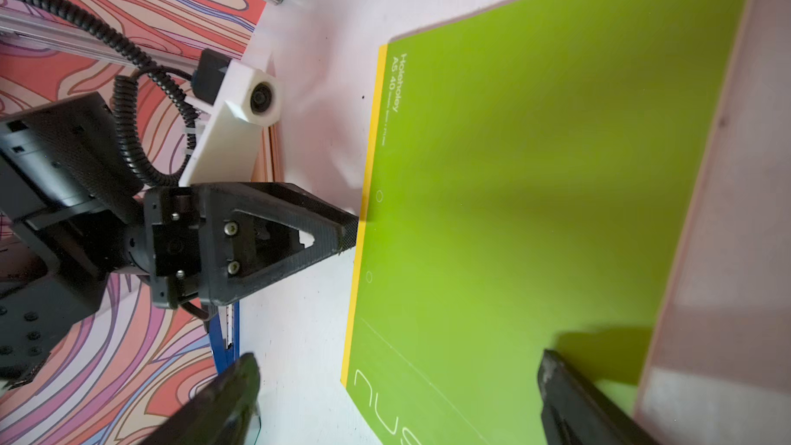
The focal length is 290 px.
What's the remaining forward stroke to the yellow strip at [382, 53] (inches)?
5.6

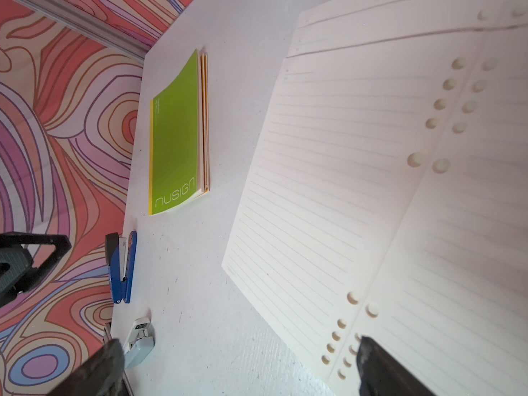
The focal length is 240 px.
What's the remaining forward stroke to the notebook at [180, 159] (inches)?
11.7

